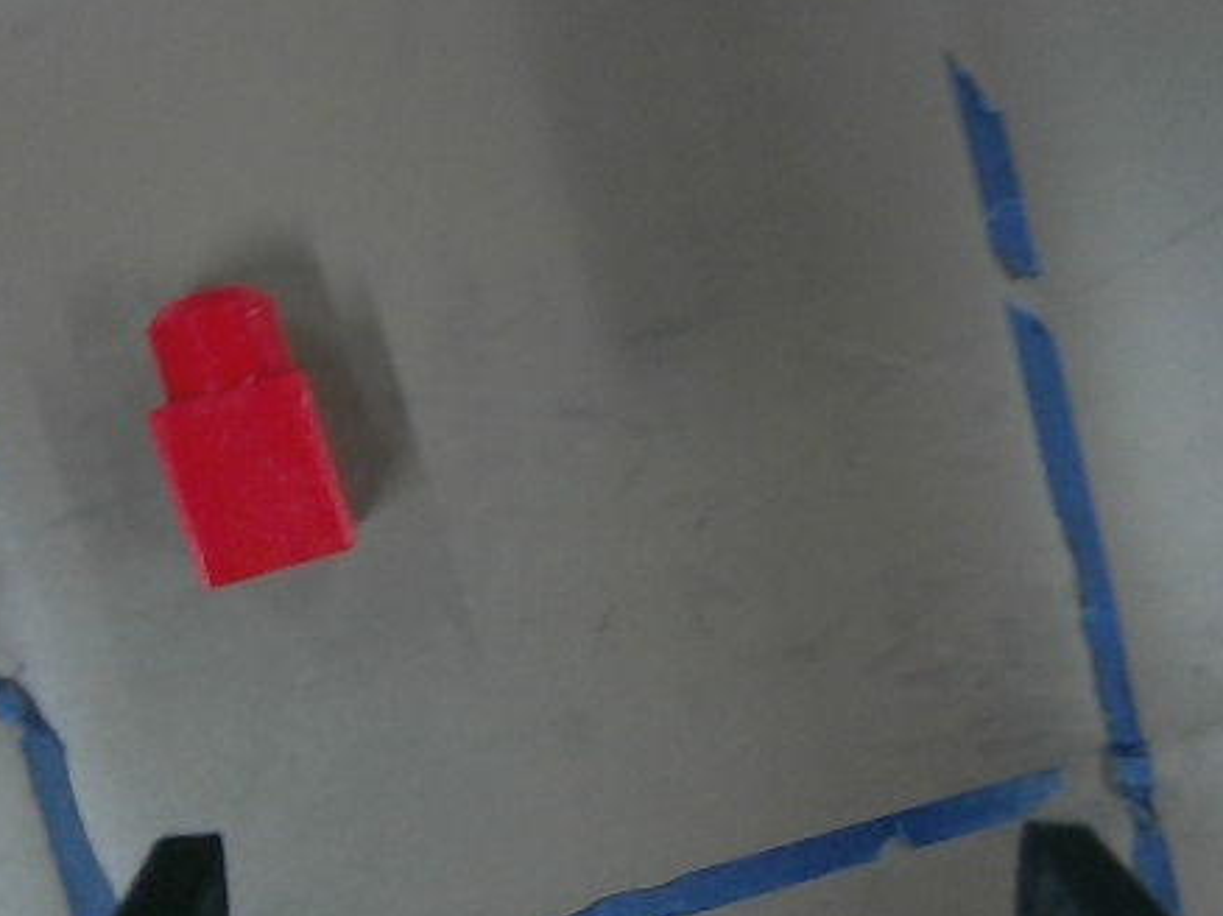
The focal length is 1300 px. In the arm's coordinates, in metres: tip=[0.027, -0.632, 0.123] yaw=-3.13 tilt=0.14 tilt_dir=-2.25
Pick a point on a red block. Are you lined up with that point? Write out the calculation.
Red block: pixel (238, 425)
Going straight down, the gripper lands at: (523, 645)
Error right in the image ≈ -0.056 m
Error up in the image ≈ 0.053 m
Image right, in the arm's axes = (cos(yaw), sin(yaw)) = (cos(-3.13), sin(-3.13)) = (-1.000, -0.012)
Image up, in the arm's axes = (-sin(yaw), cos(yaw)) = (0.012, -1.000)
Move = error right × image right + error up × image up = -0.056 × (-1.000, -0.012) + 0.053 × (0.012, -1.000) = (0.057, -0.052) m
Goal = tip + move = (0.027, -0.632) + (0.057, -0.052) = (0.084, -0.684) m
Length of the move = √(0.057² + (-0.052)²) = 0.077 m
Lined up (within 0.02 m)? 0.077 ≥ 0.02, so no
